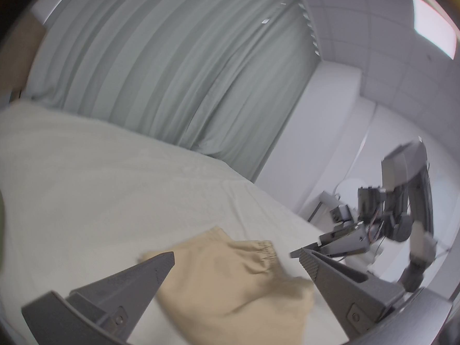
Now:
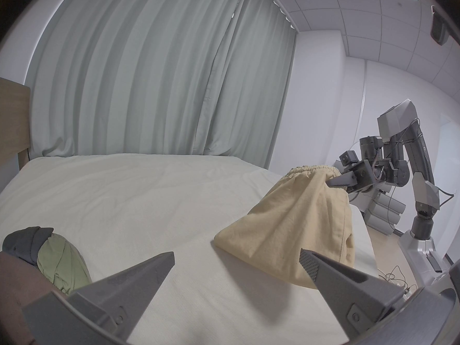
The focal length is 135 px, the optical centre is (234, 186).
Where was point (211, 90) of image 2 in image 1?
[218, 86]
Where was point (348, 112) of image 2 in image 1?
[346, 148]
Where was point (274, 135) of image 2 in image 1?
[269, 152]
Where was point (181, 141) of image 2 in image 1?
[171, 127]
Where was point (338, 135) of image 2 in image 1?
[330, 169]
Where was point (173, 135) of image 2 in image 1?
[164, 119]
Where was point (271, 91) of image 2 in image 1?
[277, 107]
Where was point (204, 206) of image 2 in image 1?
[158, 202]
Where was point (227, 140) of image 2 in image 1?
[219, 142]
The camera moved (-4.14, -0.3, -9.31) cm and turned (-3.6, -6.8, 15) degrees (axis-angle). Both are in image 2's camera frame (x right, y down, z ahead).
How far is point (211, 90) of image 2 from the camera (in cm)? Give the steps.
Same point in image 1: (218, 86)
Lens distortion: too large to triangulate
Depth ≈ 107.3 cm
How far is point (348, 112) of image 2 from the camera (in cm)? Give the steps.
Same point in image 1: (346, 148)
Lens distortion: too large to triangulate
Depth ≈ 165.4 cm
